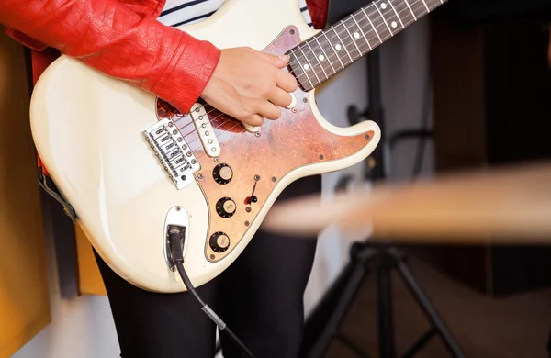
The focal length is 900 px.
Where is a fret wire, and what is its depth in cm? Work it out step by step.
Location: (357, 33)
Endpoints: (349, 16), (365, 51)
Apparent size = √((365 - 349)² + (51 - 16)²) = 38 px
Actual size ≈ 4.8 cm
Depth = focal length × actual size / apparent size = 900 × 4.8 / 38 = 113.7 cm
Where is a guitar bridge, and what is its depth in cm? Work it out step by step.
Location: (173, 152)
Endpoints: (155, 123), (190, 182)
Apparent size = √((190 - 155)² + (182 - 123)²) = 69 px
Actual size ≈ 7.7 cm
Depth = focal length × actual size / apparent size = 900 × 7.7 / 69 = 100.4 cm
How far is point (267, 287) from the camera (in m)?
1.098
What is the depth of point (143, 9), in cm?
100.8
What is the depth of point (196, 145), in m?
1.043
